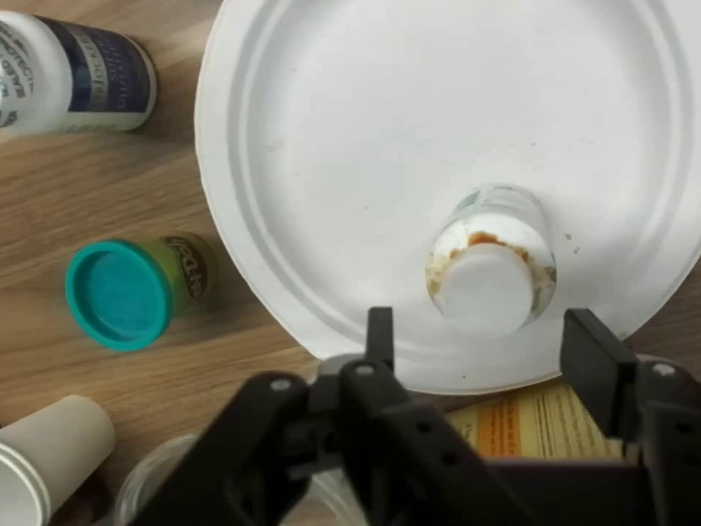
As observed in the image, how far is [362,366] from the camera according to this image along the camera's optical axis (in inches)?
4.91

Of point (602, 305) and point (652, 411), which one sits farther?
point (602, 305)

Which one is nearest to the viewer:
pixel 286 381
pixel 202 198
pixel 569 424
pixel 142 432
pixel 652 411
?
pixel 652 411

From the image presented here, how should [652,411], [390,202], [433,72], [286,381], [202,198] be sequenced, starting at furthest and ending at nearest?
[202,198] → [390,202] → [433,72] → [286,381] → [652,411]

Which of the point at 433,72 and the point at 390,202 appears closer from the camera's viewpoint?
the point at 433,72

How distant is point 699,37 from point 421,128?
108 millimetres

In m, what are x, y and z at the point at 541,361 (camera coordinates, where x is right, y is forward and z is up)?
(0.085, 0.233, -0.044)

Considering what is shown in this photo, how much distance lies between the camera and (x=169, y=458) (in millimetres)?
181

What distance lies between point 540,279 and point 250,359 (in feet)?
0.60

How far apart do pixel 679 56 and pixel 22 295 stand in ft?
1.17

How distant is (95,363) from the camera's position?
32.9 centimetres

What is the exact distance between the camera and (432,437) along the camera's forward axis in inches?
3.62

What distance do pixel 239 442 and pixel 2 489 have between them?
286 mm

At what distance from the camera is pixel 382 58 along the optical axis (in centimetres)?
23.3

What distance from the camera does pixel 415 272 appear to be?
25.4 centimetres

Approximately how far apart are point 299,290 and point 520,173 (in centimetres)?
11.5

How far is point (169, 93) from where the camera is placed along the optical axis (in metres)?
0.27

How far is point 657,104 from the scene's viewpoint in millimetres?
200

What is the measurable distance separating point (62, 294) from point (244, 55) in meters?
0.19

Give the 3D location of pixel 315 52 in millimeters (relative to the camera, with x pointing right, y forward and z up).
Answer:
(-15, 240, 94)

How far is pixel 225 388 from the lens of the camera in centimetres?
30.7

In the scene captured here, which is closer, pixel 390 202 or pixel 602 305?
pixel 602 305

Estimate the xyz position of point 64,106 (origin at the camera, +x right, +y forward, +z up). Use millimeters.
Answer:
(-113, 220, 62)
